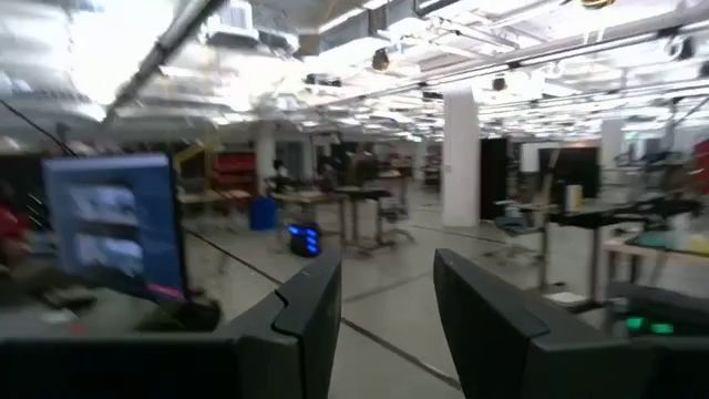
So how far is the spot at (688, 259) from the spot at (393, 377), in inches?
Approximately 82.9 inches.
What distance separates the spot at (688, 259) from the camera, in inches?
Around 91.3 inches.
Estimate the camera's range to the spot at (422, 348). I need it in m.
Maybe 2.965 meters.
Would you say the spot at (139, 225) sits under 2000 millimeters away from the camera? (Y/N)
Y
